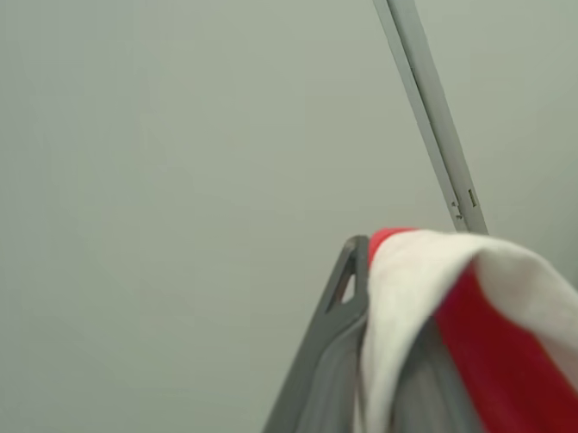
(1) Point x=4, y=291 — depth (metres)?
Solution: Point x=4, y=291 sits about 0.447 metres away.
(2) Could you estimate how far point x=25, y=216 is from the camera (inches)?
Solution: Somewhere near 17.8 inches.
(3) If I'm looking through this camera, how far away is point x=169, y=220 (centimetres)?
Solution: The camera is 51.8 centimetres from point x=169, y=220.
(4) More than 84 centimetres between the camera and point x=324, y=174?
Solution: no
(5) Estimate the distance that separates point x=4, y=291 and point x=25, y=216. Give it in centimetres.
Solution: It comes to 7.7 centimetres.
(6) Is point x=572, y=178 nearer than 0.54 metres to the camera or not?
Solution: no
